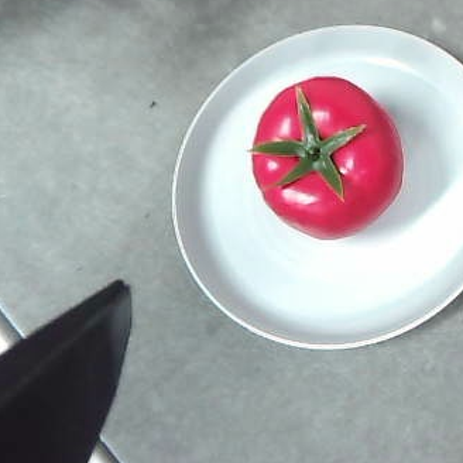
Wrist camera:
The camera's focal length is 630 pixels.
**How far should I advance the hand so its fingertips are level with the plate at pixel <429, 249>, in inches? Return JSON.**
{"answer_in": 7.1}

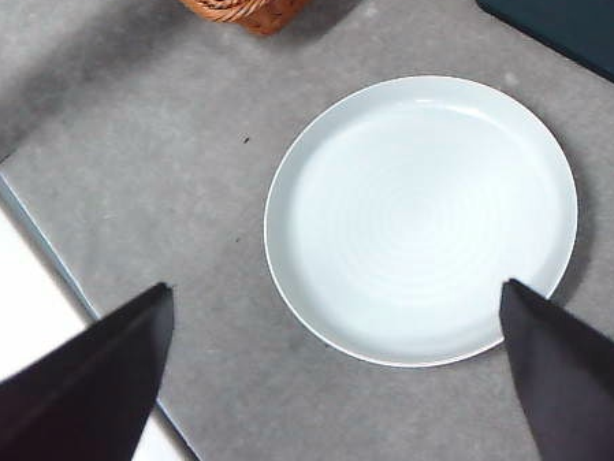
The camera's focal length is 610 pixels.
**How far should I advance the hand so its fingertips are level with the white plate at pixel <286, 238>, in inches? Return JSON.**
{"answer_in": 9.3}

